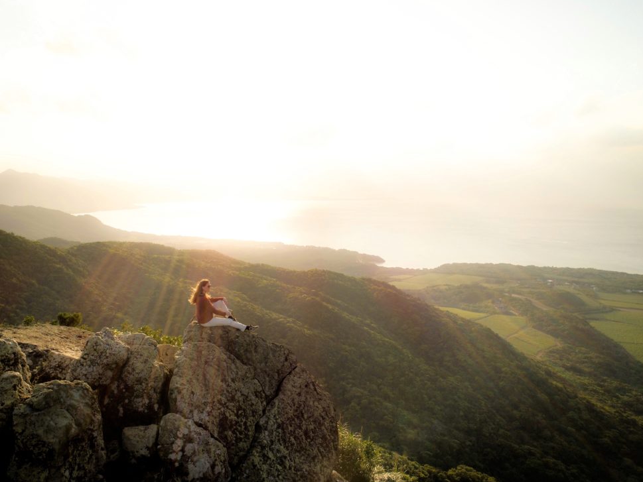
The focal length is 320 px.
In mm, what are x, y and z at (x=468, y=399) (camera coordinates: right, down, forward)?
(17340, 18898, 37841)

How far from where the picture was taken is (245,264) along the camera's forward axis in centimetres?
6113

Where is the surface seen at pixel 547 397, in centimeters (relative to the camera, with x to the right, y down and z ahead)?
(3006, 2096, 4260)

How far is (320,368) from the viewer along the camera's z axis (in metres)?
36.0

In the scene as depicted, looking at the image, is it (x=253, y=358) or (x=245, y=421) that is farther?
(x=253, y=358)

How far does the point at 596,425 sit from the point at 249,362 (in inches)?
1957

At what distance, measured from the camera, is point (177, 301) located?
40.7 m

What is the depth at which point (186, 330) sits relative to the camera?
10274mm

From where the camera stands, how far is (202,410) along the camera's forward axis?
8.21m

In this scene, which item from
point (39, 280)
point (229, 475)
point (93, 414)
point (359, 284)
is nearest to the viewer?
point (93, 414)

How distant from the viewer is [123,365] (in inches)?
319

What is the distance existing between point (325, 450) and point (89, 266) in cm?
4424

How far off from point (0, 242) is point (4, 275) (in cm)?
678

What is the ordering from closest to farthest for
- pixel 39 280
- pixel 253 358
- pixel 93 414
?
pixel 93 414 → pixel 253 358 → pixel 39 280

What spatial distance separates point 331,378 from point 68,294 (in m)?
29.5

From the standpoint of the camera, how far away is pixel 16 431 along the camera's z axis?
223 inches

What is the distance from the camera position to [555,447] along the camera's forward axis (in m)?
33.9

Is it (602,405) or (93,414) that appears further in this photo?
(602,405)

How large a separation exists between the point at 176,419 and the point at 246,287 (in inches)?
1742

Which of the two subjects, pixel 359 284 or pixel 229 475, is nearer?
pixel 229 475

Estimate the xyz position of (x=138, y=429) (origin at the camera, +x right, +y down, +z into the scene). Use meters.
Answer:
(-4.26, 4.42, 7.36)

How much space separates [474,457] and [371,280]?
39.7m

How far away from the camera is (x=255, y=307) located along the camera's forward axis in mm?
43637
